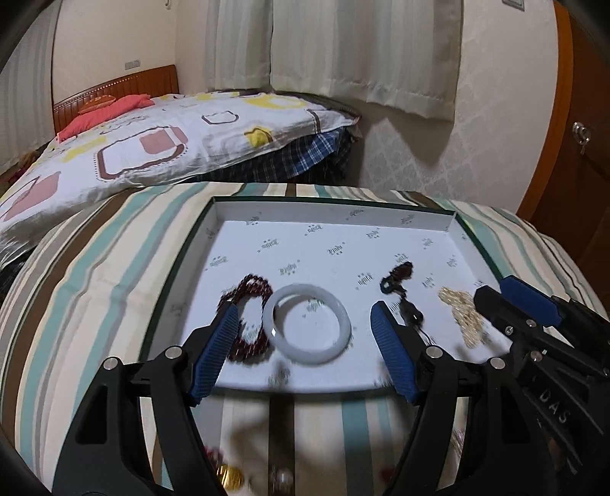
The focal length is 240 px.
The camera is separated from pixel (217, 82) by 113.5 cm.
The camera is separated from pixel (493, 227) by 32.1 cm.
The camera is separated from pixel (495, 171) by 57.0 cm.
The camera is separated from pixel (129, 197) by 33.9 cm.
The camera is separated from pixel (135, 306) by 17.7 cm.
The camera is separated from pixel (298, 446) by 11.2 cm.
